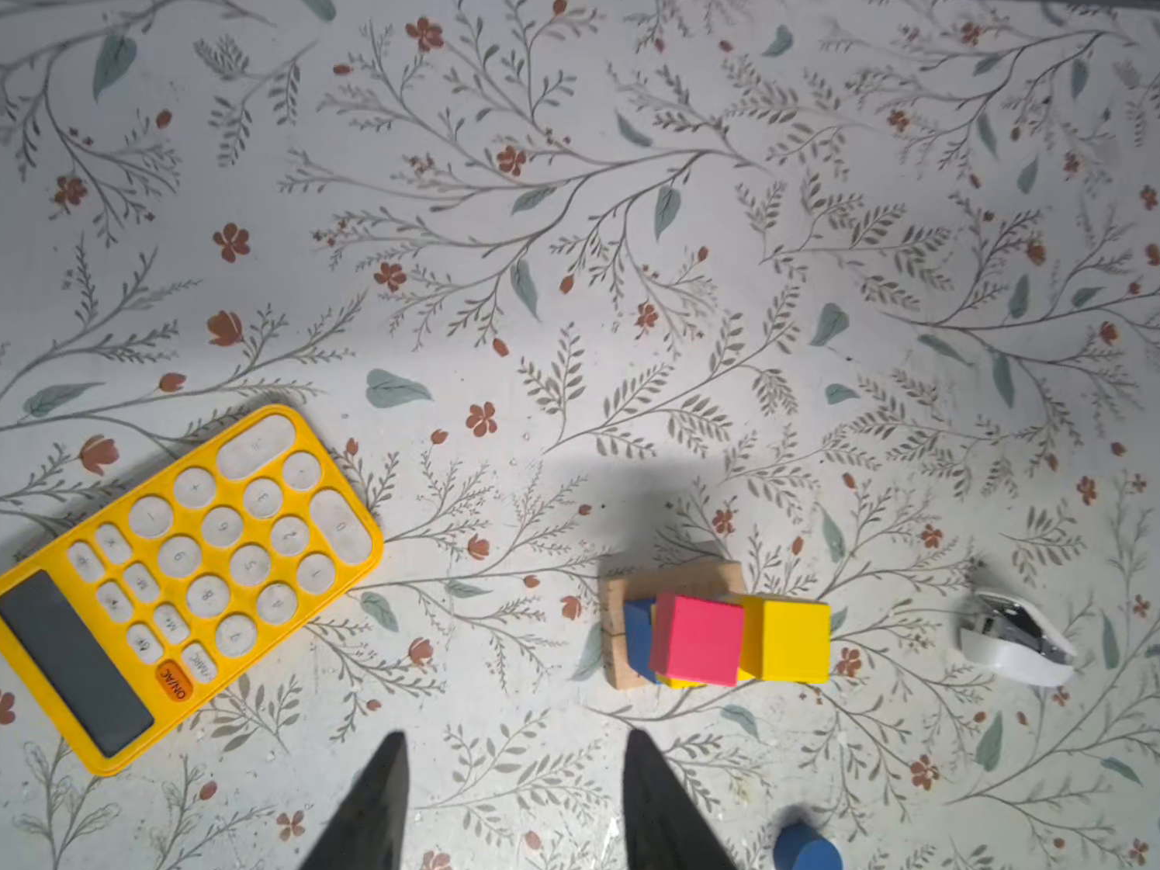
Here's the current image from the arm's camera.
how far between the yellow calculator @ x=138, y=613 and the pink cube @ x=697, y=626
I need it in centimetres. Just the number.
22.6
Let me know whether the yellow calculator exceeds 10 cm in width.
no
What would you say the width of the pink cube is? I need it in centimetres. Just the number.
3.4
